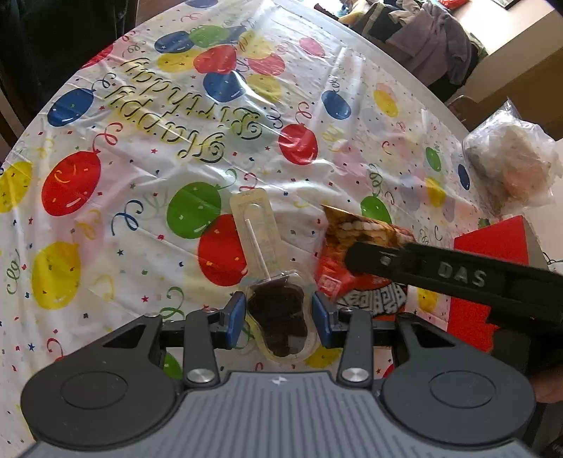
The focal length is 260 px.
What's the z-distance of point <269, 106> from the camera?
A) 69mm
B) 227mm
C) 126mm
B
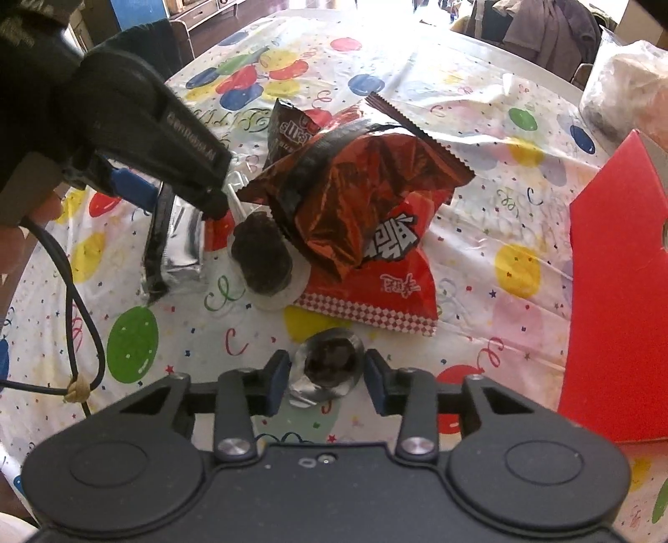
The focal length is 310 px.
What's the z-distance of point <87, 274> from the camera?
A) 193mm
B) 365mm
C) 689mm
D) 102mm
A
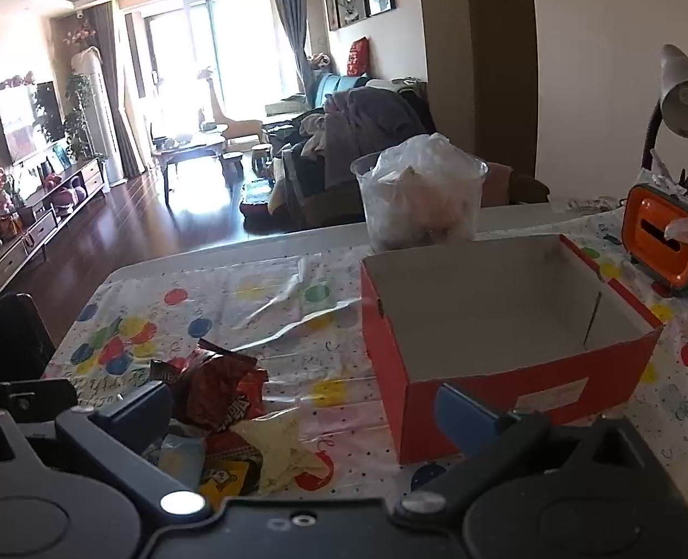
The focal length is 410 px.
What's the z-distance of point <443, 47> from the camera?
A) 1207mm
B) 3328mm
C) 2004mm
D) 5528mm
C
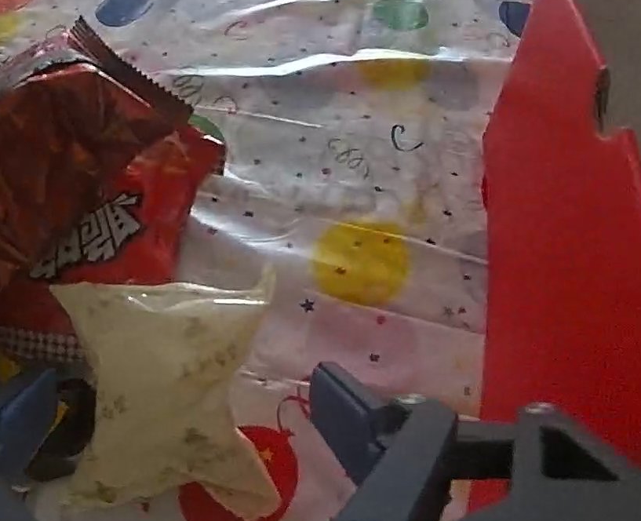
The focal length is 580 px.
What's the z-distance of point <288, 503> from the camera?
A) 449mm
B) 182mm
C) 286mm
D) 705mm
B
